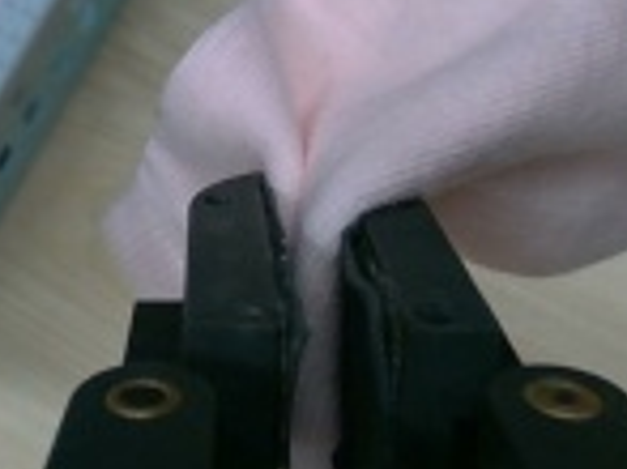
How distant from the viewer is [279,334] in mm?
79

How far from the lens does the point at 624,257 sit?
0.846ft

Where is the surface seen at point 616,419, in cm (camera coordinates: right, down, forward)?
(2.2, 1.4, 7.2)

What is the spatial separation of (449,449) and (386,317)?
0.012 metres

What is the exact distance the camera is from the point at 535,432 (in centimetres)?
7.0

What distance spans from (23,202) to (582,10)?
0.644ft

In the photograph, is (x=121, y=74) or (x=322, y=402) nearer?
(x=322, y=402)

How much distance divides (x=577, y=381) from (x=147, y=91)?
0.677 feet

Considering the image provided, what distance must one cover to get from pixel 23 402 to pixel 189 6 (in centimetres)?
12.3

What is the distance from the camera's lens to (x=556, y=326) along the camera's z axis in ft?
0.839

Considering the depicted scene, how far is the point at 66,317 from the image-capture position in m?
0.255

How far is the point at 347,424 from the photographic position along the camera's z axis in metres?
0.094

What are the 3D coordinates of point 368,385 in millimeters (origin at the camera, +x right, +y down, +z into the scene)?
(5, 13, 85)

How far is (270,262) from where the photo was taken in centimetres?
8.9

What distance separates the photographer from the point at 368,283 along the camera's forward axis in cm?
8.8

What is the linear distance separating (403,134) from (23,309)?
18.2cm

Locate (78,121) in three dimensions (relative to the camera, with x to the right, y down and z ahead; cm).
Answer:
(-6.8, -3.3, 26.2)

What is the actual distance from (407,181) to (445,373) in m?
0.030

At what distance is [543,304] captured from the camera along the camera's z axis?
0.256 metres
